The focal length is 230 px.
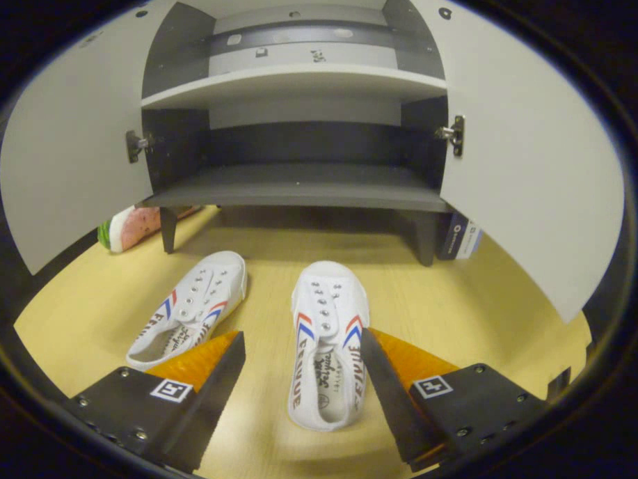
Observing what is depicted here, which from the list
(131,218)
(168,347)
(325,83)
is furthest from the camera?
(131,218)

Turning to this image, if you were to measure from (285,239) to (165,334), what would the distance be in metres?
0.276

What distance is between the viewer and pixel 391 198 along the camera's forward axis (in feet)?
0.886

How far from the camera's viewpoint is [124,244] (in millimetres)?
328

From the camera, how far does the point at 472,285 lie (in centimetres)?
29.6

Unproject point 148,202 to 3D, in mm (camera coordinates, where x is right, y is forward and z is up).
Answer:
(-263, 267, 68)

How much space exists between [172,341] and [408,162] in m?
0.541

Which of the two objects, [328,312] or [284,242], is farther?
[284,242]

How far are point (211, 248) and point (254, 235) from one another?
0.089 meters

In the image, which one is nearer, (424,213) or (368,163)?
(424,213)

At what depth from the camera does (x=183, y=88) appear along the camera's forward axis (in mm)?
193

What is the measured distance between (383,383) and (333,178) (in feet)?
1.056

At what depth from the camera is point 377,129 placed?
0.428 meters

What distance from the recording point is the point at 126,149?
200 millimetres

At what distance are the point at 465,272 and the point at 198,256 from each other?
1.527 ft

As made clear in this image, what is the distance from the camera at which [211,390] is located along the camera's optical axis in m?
0.072

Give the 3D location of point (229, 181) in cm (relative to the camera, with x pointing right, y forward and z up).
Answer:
(-15.0, 34.1, 11.2)

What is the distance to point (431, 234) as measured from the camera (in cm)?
31.8

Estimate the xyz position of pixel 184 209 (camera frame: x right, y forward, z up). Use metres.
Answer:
(-0.226, 0.322, 0.058)

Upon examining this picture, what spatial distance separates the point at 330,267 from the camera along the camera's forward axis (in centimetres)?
27.3

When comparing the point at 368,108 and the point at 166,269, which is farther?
the point at 368,108

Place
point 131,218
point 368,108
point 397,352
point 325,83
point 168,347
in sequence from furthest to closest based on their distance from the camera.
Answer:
point 368,108
point 131,218
point 325,83
point 168,347
point 397,352

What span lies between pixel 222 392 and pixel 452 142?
1.180 ft
